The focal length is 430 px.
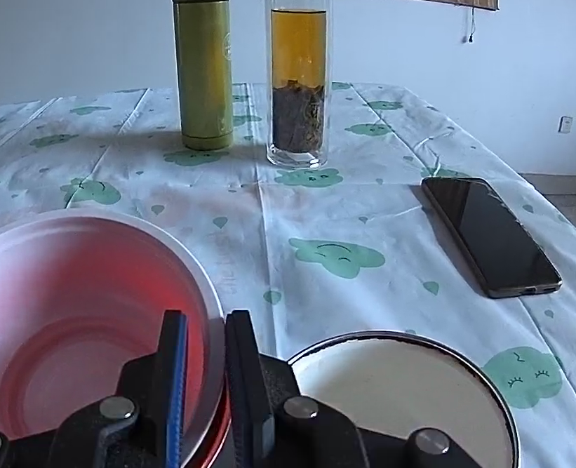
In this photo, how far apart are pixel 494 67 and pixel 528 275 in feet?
6.21

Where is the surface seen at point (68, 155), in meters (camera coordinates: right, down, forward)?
(-0.246, -0.089, 0.436)

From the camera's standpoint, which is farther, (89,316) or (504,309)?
(504,309)

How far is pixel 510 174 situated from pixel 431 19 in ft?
5.04

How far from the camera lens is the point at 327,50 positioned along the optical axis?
38.1cm

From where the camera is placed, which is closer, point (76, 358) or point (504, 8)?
point (76, 358)

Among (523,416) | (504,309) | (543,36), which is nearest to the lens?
(523,416)

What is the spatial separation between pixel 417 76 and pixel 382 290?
1752 mm

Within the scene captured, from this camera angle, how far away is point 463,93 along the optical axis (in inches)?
72.59

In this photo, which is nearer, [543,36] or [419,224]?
[419,224]

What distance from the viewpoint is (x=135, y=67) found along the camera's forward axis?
1.60m

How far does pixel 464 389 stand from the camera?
6.52 inches

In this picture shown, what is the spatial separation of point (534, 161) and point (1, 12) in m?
2.72

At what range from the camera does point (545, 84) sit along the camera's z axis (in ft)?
6.06

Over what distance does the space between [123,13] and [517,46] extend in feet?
5.93

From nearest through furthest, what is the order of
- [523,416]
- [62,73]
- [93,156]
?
[523,416] → [93,156] → [62,73]

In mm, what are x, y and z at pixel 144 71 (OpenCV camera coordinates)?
(-573, -672, 1620)

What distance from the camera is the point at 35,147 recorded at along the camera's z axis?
0.46 meters

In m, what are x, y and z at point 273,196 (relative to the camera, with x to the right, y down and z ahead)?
(-0.012, -0.032, 0.371)

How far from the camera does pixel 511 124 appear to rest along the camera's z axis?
1947 millimetres

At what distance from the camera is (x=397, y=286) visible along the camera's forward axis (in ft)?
0.93

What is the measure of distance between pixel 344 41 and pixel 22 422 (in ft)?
5.95

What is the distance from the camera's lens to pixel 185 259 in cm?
13.8
